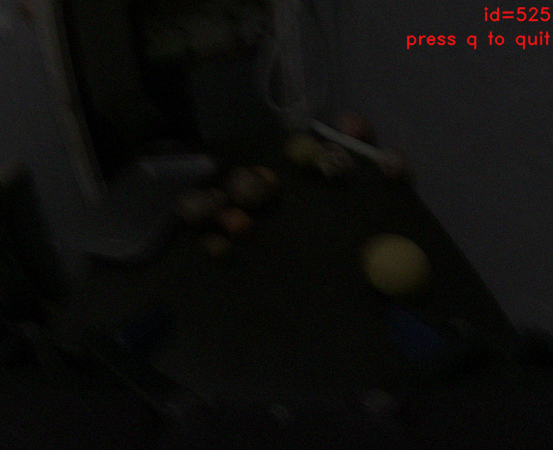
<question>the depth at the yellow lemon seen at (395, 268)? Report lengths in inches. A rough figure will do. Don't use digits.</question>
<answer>Eleven inches</answer>
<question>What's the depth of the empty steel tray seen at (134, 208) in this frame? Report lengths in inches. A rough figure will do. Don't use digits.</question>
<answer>Twenty-one inches</answer>
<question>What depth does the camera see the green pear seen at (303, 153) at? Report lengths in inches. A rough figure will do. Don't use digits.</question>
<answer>Twenty-one inches</answer>
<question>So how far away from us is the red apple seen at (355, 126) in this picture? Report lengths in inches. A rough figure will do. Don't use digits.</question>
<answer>Twenty-four inches</answer>
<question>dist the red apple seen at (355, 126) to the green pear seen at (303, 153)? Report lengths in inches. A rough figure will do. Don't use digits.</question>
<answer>Six inches</answer>
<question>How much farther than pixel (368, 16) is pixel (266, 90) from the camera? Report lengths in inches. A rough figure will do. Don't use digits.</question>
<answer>Eleven inches</answer>
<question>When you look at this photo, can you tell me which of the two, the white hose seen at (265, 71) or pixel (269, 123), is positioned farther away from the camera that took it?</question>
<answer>Pixel (269, 123)</answer>
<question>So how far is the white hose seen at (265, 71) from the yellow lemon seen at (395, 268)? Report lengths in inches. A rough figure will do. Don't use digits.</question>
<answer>Twenty-six inches</answer>
